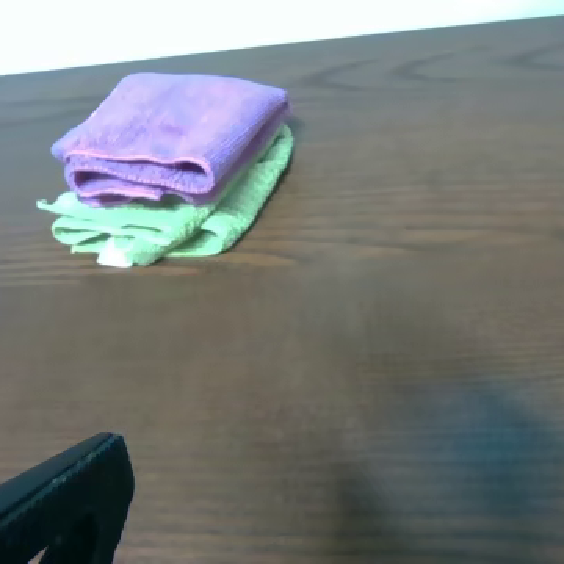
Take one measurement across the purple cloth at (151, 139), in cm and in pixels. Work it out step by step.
Physical span ≈ 12.7 cm
Edges: (61, 139), (270, 139)
Apparent span = 270 - 61 = 209 px
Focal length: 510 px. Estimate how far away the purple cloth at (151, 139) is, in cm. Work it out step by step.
Depth = focal length * physical span / apparent span = 510 * 12.7 / 209 = 31.0 cm
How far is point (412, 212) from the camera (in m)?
0.341
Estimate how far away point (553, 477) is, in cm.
21.5
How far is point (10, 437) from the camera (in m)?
0.249
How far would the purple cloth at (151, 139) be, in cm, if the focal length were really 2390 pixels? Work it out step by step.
Depth = focal length * physical span / apparent span = 2390 * 12.7 / 209 = 145.2 cm
